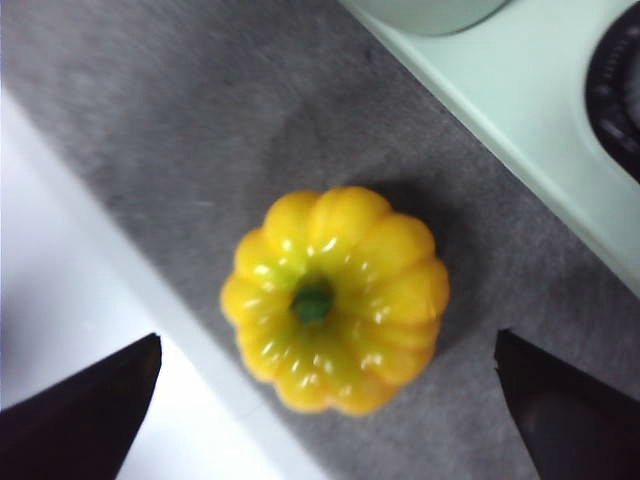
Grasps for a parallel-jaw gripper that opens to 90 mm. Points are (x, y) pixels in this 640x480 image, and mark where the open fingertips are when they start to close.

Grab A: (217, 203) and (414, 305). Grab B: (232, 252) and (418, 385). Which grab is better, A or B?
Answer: B

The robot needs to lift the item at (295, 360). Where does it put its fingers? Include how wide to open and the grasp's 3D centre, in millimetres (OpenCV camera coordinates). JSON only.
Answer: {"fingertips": [[279, 190], [405, 388]], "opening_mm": 90, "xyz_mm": [5, 19, 174]}

